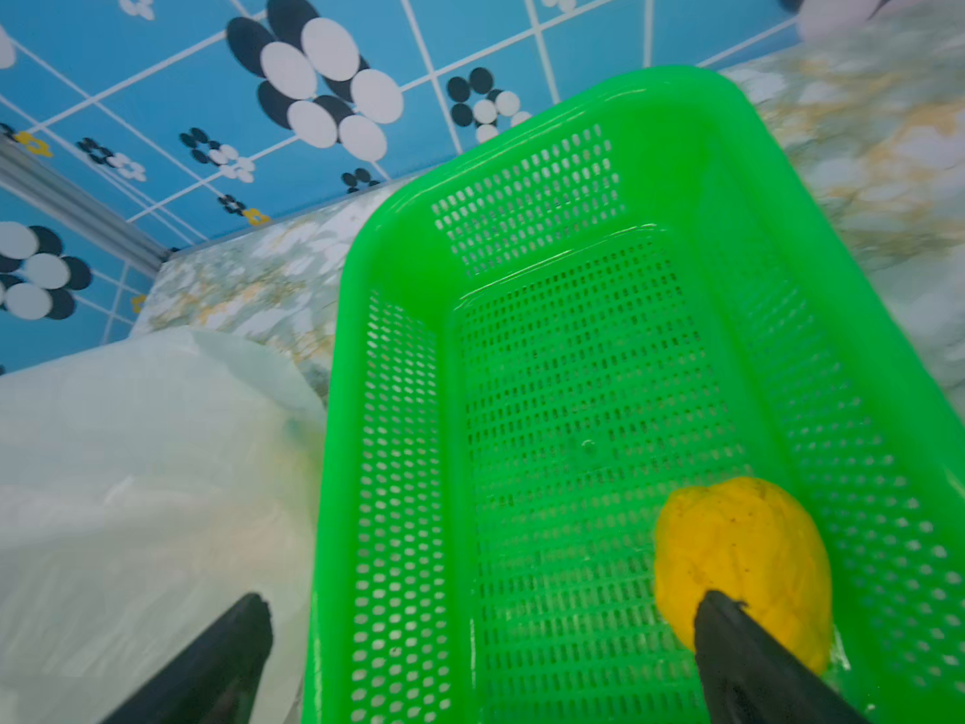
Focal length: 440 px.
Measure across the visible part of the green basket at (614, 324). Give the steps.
Actual span ≈ 26.8 cm
Edge pixels: (329, 420), (955, 418)
Span in pixels = √((955 − 329)² + (420 − 418)²) = 626 px
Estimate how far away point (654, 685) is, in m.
0.222
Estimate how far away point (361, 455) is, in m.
0.258
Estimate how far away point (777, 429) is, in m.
0.237
